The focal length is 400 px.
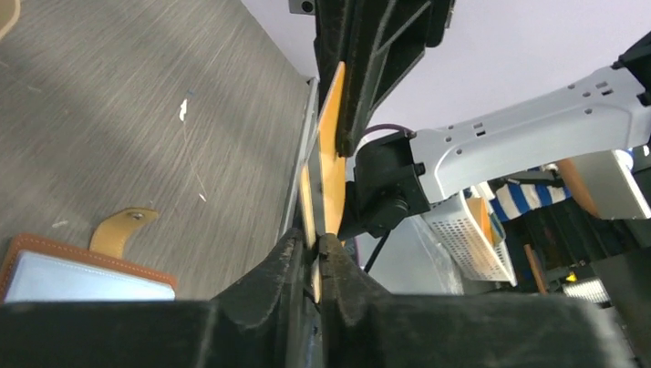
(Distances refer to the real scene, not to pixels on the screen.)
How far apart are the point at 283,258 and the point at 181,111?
301 millimetres

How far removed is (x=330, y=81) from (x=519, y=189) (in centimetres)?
149.7

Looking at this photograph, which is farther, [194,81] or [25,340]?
[194,81]

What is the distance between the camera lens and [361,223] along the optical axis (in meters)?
0.41

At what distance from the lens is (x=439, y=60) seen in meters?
0.65

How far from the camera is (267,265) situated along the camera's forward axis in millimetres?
104

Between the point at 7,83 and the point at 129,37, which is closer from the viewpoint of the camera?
the point at 7,83

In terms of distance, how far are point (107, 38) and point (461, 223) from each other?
72.2cm

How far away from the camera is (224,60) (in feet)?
1.53

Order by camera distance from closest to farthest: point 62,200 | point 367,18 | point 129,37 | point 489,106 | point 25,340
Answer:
1. point 25,340
2. point 367,18
3. point 62,200
4. point 129,37
5. point 489,106

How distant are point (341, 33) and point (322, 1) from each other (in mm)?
14

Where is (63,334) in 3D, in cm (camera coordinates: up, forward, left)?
(-1.2, 3.1, 2.2)

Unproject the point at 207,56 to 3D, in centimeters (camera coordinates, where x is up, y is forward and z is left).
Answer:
(14.4, 44.0, 13.3)

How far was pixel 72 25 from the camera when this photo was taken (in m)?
0.30

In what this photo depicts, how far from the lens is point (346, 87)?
5.43 inches

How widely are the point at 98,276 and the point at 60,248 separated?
2.6cm

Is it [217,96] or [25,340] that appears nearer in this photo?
[25,340]

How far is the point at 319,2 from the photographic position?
5.46 inches

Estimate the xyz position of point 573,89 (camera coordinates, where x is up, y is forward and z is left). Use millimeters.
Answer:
(84, 357, -222)

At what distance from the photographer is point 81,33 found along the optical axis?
0.30m

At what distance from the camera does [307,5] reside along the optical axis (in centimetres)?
19.3

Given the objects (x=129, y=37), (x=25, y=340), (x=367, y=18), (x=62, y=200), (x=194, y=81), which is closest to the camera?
(x=25, y=340)

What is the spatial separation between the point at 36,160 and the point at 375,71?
0.714 feet
